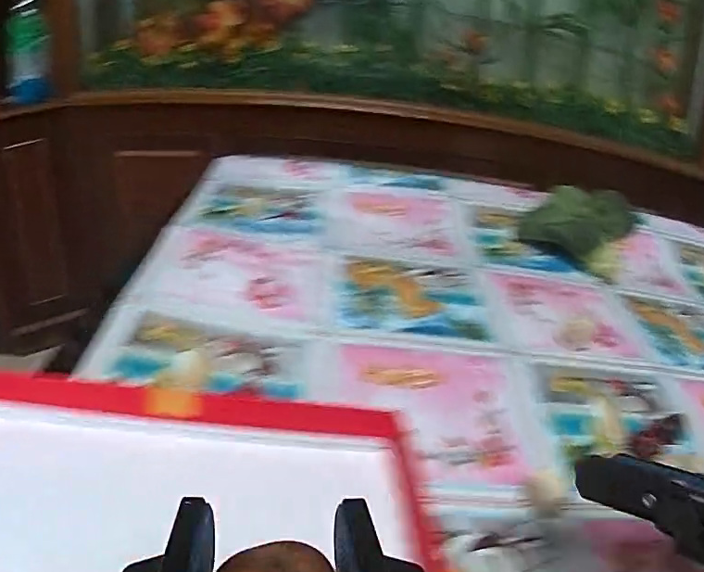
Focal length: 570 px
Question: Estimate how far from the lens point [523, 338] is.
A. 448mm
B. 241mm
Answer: A.

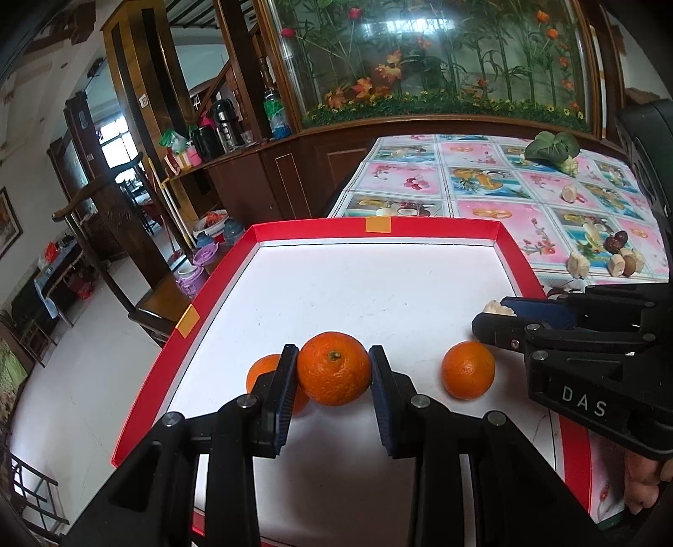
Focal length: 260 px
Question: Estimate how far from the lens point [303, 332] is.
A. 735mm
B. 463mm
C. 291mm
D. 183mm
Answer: D.

